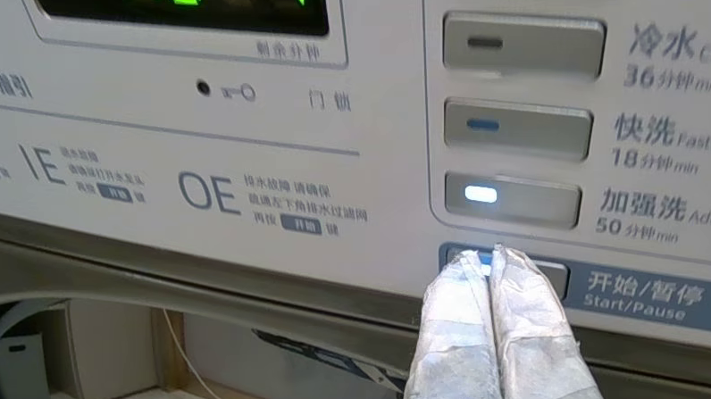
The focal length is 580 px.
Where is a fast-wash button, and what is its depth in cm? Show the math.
Pixel: (541, 130)
Endpoints: (444, 119), (590, 136)
Apparent size = sqrt((590 - 444)^2 + (136 - 119)^2) = 147 px
Actual size: about 3.4 cm
Distance from the camera = focal length * actual size / apparent size = 580 * 3.4 / 147 = 13.4 cm
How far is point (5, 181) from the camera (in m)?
0.194
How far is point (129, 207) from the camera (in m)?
0.183
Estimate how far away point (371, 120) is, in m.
0.142
